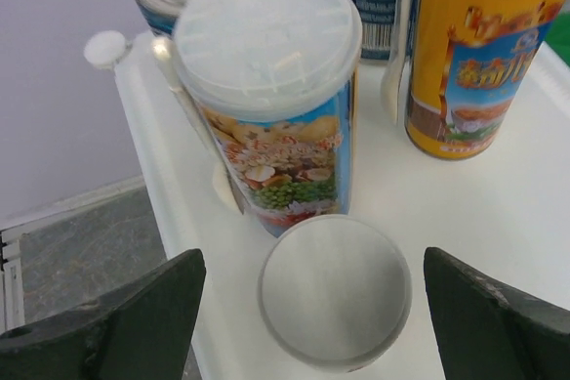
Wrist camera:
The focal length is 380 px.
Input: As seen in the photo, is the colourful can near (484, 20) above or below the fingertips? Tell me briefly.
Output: The colourful can near (484, 20) appears above the fingertips in the photo.
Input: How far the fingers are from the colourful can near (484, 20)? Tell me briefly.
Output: The Euclidean distance from the gripper fingertips to the colourful can near (484, 20) is 11.7 centimeters.
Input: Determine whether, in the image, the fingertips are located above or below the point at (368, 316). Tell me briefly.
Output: In the image, the fingertips are above the point at (368, 316).
